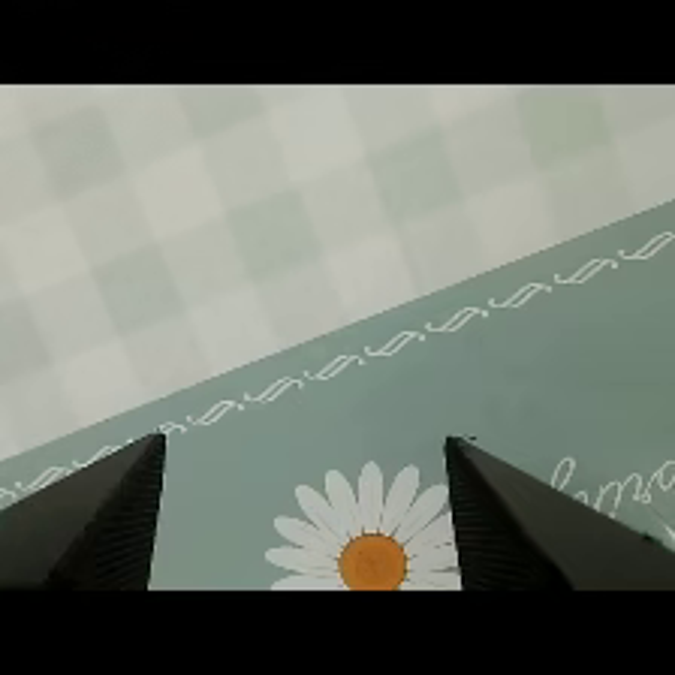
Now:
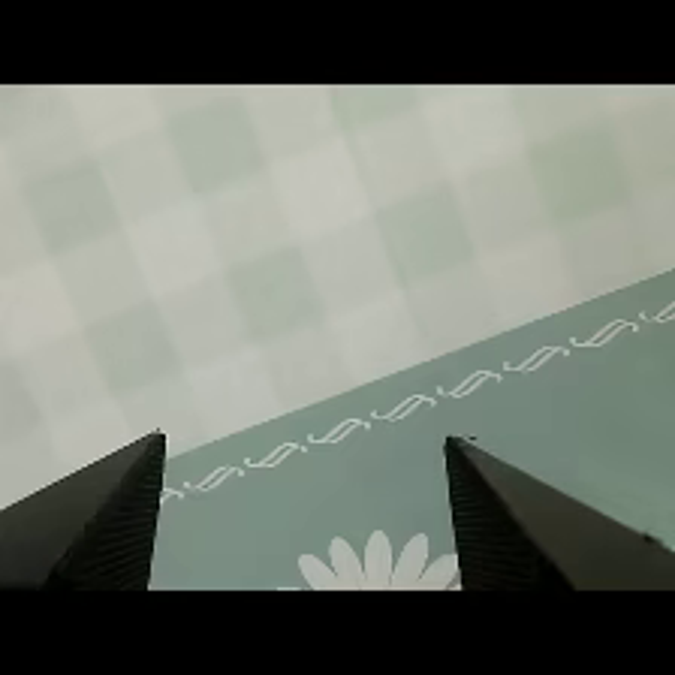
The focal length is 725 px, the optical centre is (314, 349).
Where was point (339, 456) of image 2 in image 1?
[333, 390]
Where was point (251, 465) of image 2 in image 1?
[250, 399]
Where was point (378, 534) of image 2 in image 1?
[370, 465]
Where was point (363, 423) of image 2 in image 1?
[356, 358]
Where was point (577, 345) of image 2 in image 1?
[560, 281]
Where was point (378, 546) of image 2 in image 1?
[370, 477]
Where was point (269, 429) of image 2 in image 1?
[267, 365]
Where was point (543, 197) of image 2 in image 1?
[528, 139]
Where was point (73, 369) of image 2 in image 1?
[79, 308]
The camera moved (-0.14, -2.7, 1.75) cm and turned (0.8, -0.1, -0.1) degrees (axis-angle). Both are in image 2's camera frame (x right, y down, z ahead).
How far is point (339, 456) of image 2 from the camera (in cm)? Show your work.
Same point in image 1: (333, 390)
Lens distortion: small
Without the rotation = (333, 390) rotated by (-0.8, 0.1, 0.1) degrees = (334, 400)
Shift in y = 400 - 456 = -56 px
Pixels from centre = 400 - 349 = 51 px
Depth = (focal length * move down - pixels from centre * move ahead) / shift = (725 * (-2.7) - 51 * 1.75) / (-56) = (-1957.5 - 89.25) / (-56) = -2046.75 / (-56) = 36.5 cm
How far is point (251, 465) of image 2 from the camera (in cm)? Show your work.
Same point in image 1: (250, 399)
Lens distortion: small
Without the rotation = (250, 399) rotated by (-0.8, 0.1, 0.1) degrees = (251, 409)
Shift in y = 409 - 465 = -56 px
Pixels from centre = 409 - 349 = 60 px
Depth = (focal length * move down - pixels from centre * move ahead) / shift = (725 * (-2.7) - 60 * 1.75) / (-56) = (-1957.5 - 105) / (-56) = -2062.5 / (-56) = 36.8 cm
